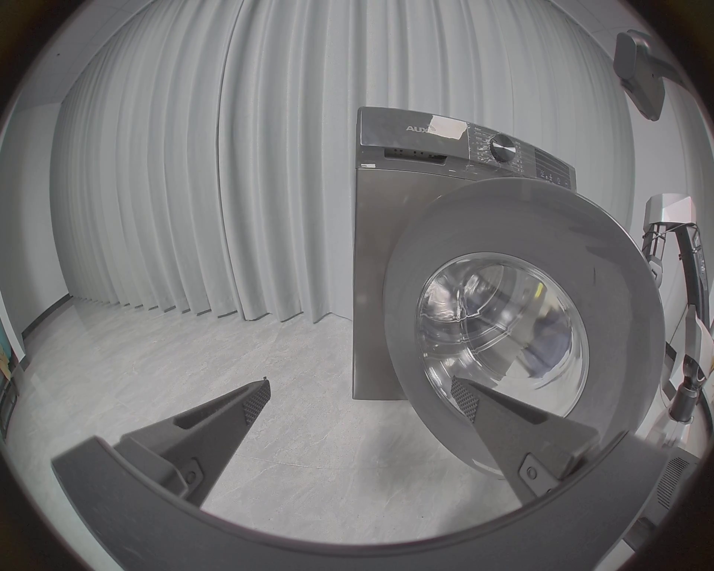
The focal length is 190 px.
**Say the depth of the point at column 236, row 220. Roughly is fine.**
approx. 815 millimeters

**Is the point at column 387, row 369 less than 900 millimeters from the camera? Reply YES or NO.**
YES

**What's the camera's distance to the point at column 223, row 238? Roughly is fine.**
approx. 830 millimeters

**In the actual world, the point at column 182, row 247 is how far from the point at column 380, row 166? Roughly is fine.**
approx. 1157 millimeters

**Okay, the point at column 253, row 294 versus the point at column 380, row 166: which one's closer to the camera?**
the point at column 380, row 166

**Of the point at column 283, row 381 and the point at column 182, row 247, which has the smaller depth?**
the point at column 283, row 381

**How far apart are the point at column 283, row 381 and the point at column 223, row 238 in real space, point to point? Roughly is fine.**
approx. 735 millimeters

